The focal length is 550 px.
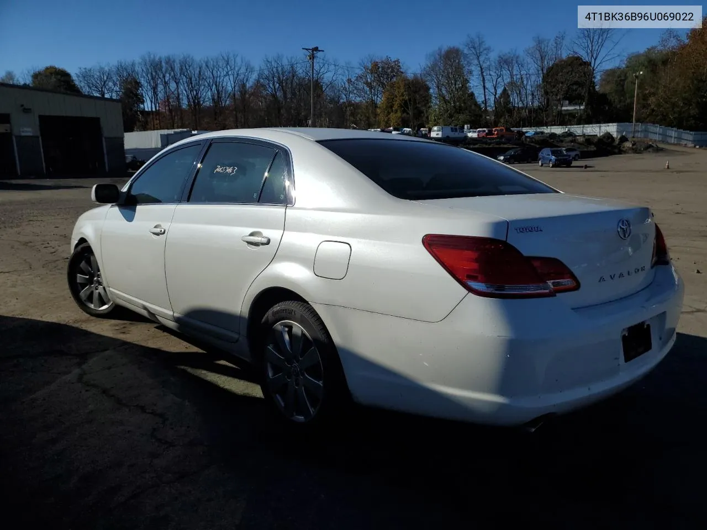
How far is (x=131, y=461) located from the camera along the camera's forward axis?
9.10 ft

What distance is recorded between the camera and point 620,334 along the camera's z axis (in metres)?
2.40

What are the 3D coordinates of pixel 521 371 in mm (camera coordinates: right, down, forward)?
(649, 414, 2146)

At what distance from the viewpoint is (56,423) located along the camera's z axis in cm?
317

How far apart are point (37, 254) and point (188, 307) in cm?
606

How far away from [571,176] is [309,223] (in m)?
31.4

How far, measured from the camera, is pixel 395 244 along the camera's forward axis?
7.94ft

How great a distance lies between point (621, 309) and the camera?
245 cm

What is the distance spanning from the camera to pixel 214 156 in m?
3.74

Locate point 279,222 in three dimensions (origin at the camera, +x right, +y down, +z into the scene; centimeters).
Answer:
(-40, -23, 298)

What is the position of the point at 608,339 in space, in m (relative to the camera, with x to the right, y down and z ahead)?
(1.08, 0.31, 2.34)

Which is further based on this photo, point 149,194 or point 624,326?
point 149,194

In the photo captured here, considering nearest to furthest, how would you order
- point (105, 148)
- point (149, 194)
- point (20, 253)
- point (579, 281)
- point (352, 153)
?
point (579, 281), point (352, 153), point (149, 194), point (20, 253), point (105, 148)

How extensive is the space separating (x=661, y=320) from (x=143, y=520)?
254 cm

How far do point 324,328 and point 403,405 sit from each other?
0.54 metres

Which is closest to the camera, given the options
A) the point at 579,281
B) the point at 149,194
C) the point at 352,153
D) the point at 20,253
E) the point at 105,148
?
the point at 579,281

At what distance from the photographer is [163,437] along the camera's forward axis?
3.01 m

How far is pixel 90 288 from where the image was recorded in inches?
199

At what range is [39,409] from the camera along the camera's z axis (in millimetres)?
3348

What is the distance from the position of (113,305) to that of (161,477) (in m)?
2.63

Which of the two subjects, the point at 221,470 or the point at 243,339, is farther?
the point at 243,339

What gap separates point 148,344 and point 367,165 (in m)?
2.55

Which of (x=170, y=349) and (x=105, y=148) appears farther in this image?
(x=105, y=148)
